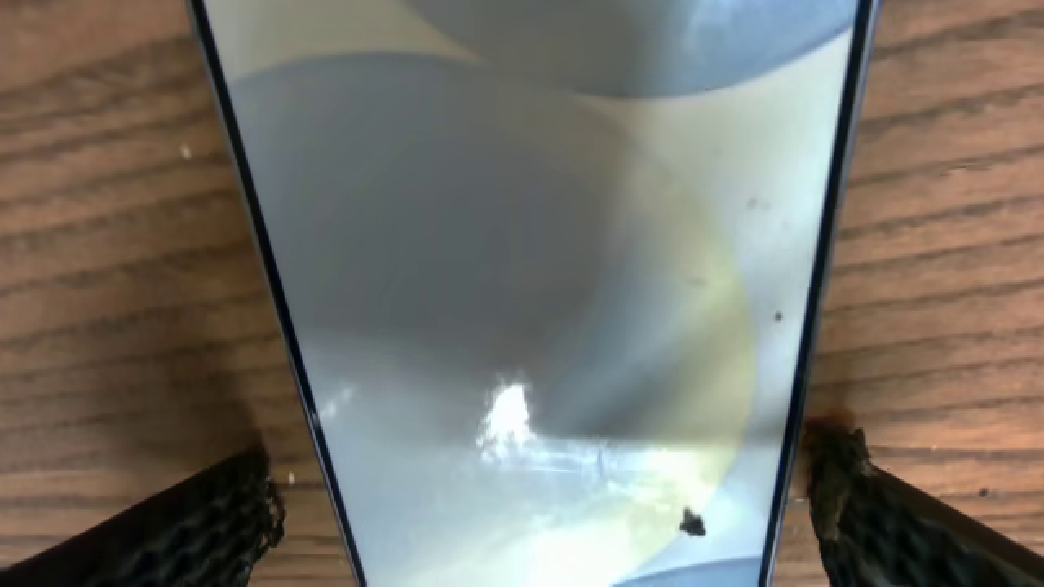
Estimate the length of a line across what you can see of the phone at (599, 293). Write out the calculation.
Physical size: about 8.2 cm
Opposite edges: (273, 293), (821, 293)
Apparent size = 821 - 273 = 548 px
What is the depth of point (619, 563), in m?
0.099
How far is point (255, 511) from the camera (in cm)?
9.3
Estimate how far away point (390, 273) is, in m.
0.074
